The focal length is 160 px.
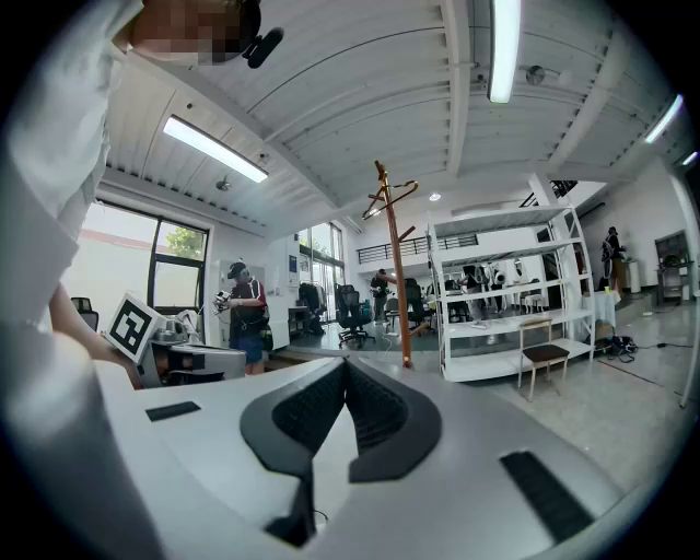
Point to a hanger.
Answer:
[391,199]

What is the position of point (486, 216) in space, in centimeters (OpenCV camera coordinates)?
(146.3, -66.1, 144.7)

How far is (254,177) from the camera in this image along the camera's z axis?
5.242 ft

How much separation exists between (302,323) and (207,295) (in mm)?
2496

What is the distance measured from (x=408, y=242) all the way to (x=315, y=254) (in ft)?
15.782

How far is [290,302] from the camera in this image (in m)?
4.181

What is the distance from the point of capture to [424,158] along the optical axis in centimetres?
190.9

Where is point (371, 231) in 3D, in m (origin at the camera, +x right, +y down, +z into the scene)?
(0.968, -2.199, 7.792)

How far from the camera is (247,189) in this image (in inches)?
87.35

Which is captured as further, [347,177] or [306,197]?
[306,197]

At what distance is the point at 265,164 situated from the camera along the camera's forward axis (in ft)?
5.937

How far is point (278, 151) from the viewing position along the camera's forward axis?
1512mm

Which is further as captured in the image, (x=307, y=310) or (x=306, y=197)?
(x=307, y=310)

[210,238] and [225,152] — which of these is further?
[210,238]

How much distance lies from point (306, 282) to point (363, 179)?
3492mm

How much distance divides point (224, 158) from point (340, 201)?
6.254ft

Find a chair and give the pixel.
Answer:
(544, 356)

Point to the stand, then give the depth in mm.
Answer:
(400, 289), 652 mm

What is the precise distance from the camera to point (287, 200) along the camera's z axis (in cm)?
269.6

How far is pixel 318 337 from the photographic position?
12.472 ft
